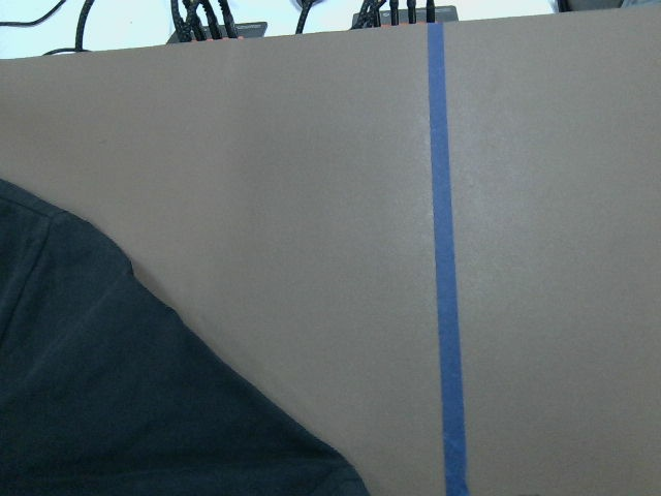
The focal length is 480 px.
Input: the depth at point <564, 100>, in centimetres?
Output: 26 centimeters
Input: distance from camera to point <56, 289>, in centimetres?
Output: 25 centimeters
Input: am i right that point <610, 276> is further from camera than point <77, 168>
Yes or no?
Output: No
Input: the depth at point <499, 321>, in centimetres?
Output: 22 centimeters
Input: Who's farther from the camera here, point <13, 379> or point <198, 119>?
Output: Point <198, 119>
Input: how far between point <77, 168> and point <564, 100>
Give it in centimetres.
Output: 28 centimeters
